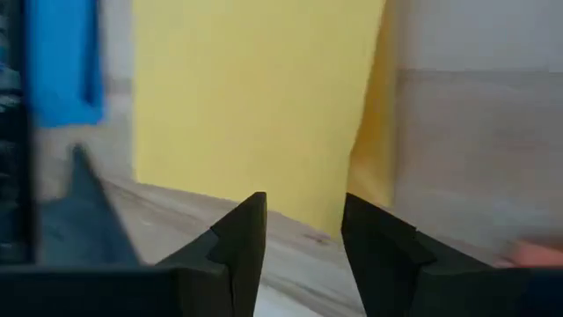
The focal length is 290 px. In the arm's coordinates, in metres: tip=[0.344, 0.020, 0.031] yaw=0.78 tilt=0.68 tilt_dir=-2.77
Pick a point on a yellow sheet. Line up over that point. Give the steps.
Yellow sheet: pixel (252, 66)
Spot straight below the gripper: (353, 188)
Gap right in the image ≈ -0.068 m
Gap up in the image ≈ 0.068 m
Image right, in the arm's axes = (cos(yaw), sin(yaw)) = (cos(0.78), sin(0.78)) = (0.711, 0.703)
Image up, in the arm's axes = (-sin(yaw), cos(yaw)) = (-0.703, 0.711)
Move = gap right × image right + gap up × image up = -0.068 × (0.711, 0.703) + 0.068 × (-0.703, 0.711) = (-0.096, 0.001) m
Goal = tip + move = (0.344, 0.020) + (-0.096, 0.001) = (0.248, 0.021) m
Distance to move = √((-0.096)² + 0.001²) = 0.096 m
Already lined up (within 0.02 m)? 0.096 ≥ 0.02, so no
